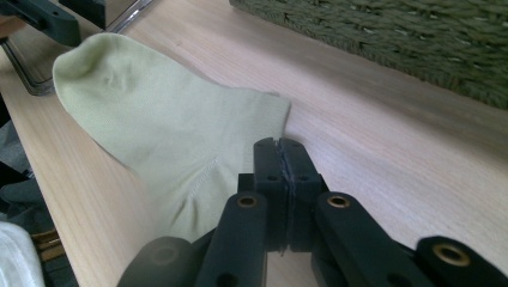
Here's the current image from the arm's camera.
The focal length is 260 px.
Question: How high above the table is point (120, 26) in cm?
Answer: around 0cm

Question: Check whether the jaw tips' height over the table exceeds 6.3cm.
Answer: no

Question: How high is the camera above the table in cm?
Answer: around 13cm

